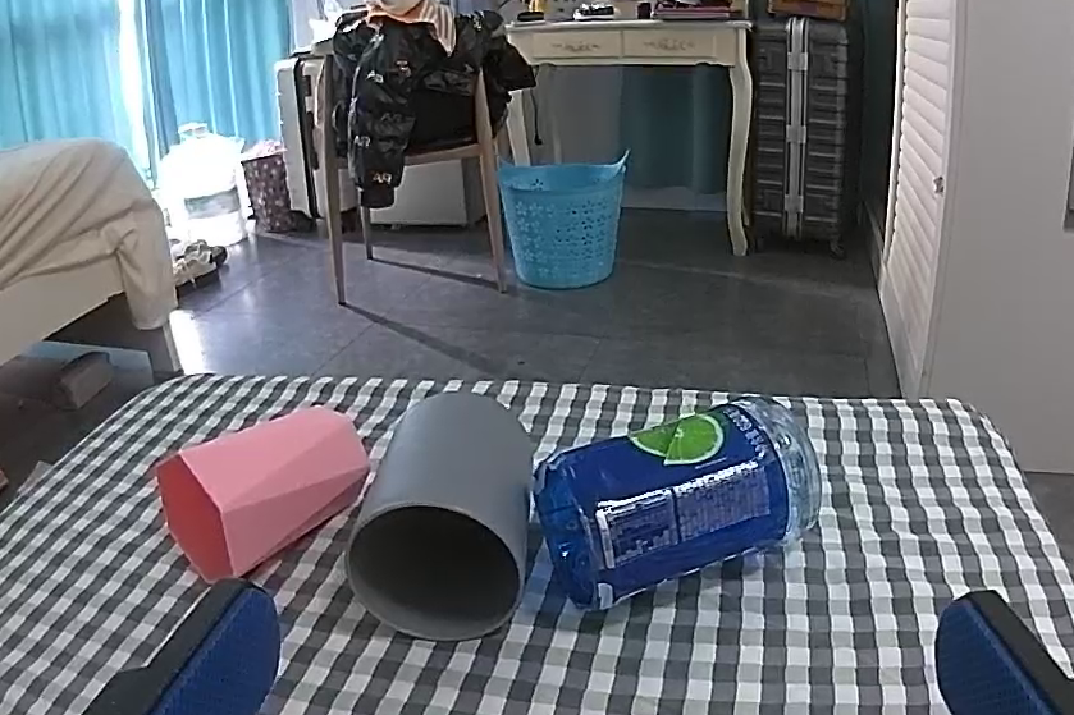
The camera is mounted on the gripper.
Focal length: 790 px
Question: When the wrist drifts left in the image from above the grey cup, is it going away from or toward the blue plastic bottle at (693,493)? Return JSON.
Answer: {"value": "away from"}

Question: With a horizontal ruler's zero at the left edge of the photo, which has the larger reading, the grey cup or the blue plastic bottle at (693,493)? Return JSON.
Answer: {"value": "the blue plastic bottle"}

